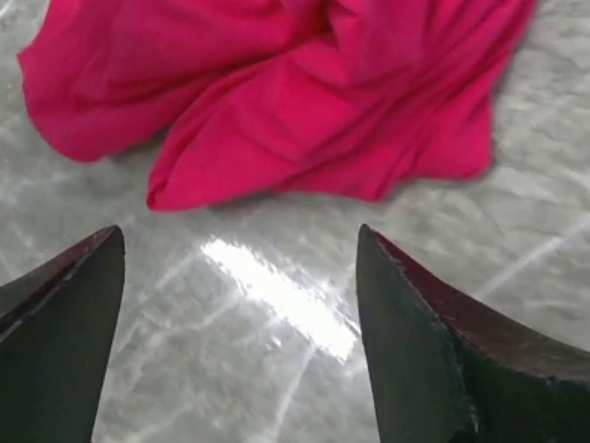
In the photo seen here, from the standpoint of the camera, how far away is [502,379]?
63 millimetres

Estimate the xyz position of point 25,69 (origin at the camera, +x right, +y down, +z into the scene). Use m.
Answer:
(-0.144, -0.081, 0.304)

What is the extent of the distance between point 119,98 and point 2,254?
120 millimetres

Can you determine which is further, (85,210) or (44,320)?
(85,210)

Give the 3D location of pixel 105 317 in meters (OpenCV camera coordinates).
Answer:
(-0.042, 0.021, 0.131)

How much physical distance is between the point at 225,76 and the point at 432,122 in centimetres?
9.0

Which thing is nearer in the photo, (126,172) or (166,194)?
(166,194)

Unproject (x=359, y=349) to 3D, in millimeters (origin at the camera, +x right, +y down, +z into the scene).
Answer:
(26, 52, 251)

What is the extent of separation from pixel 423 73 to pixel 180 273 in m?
0.144

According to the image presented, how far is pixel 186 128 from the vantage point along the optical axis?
25.4cm

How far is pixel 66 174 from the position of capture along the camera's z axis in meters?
0.312

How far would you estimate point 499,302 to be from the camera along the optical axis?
0.234 m

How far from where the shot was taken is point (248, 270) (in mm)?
271

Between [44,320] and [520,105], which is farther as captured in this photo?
[520,105]

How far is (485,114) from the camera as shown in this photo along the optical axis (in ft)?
0.753

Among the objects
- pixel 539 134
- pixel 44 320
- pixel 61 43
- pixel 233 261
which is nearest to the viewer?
pixel 44 320

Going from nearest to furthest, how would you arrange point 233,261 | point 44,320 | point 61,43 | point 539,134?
point 44,320
point 539,134
point 233,261
point 61,43

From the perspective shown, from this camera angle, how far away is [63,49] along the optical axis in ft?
0.968

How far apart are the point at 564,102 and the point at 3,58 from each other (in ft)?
0.980

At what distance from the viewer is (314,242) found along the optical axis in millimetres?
261

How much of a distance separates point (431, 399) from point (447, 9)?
0.158m

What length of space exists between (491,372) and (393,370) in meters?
0.044

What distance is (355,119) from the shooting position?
0.212m
